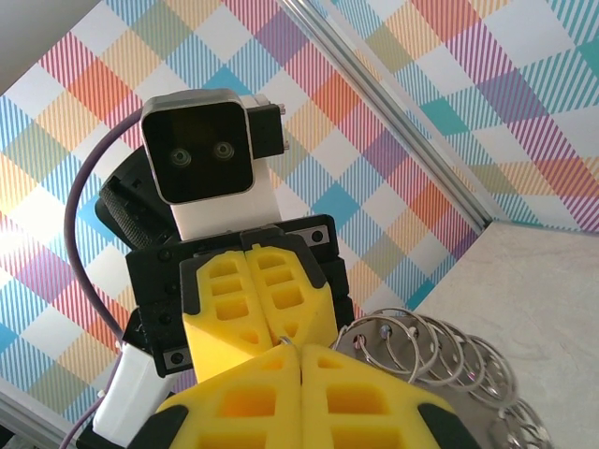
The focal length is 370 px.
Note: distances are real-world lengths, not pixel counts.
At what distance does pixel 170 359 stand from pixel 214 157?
0.098 m

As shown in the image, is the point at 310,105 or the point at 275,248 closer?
the point at 275,248

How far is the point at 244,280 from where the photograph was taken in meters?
0.132

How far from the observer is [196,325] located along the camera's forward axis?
115 millimetres

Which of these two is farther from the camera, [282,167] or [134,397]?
[282,167]

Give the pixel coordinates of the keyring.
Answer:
[421, 351]

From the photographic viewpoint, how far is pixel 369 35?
0.709m

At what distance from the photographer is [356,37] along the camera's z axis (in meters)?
0.748

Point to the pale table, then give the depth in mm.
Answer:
(543, 282), 654 mm

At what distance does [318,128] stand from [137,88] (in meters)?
0.387

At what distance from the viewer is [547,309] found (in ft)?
1.995

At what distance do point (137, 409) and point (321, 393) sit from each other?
33.3 cm

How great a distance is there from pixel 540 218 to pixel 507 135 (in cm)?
23.1

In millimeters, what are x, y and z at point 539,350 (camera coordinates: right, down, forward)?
(382, 195, 569)

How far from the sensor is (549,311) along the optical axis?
1.972 ft

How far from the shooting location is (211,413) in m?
0.062

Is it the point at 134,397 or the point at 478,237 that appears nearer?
the point at 134,397

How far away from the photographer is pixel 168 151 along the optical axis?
148 mm

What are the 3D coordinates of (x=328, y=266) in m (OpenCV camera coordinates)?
(0.018, 0.021, 0.194)
